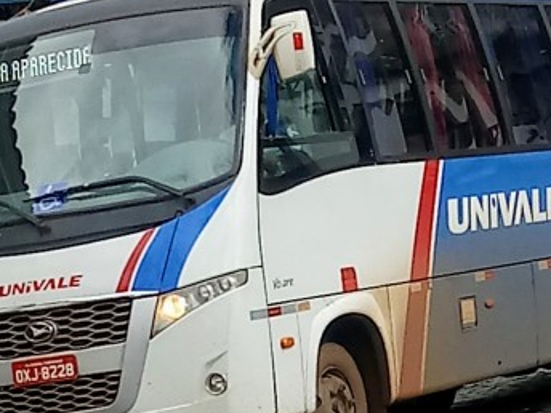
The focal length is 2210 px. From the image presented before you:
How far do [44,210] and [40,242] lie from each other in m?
0.24

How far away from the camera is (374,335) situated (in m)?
12.6

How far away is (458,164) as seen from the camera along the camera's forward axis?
1362 centimetres

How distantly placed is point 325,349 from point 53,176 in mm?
1784

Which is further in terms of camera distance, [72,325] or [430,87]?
[430,87]

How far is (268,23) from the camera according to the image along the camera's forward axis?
12114 millimetres

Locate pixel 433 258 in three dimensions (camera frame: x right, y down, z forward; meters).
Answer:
(0.94, 0.31, 13.23)

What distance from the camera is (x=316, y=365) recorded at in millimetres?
11920

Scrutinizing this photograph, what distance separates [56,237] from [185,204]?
70 centimetres

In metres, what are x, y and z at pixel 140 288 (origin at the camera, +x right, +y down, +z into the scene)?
(-0.69, 0.42, 11.31)

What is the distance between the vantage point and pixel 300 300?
11863 millimetres

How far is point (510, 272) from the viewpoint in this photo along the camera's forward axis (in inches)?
551

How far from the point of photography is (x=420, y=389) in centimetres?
1305

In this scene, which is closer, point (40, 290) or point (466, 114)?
point (40, 290)

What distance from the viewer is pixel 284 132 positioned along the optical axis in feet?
39.5

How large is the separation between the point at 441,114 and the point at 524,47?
1434 millimetres

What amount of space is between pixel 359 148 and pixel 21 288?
7.50 feet

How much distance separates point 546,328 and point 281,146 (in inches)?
124

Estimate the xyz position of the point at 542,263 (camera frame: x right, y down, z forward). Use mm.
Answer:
(1733, 369, 14348)

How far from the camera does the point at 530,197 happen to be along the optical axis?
14267 mm

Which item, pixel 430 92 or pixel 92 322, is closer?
pixel 92 322
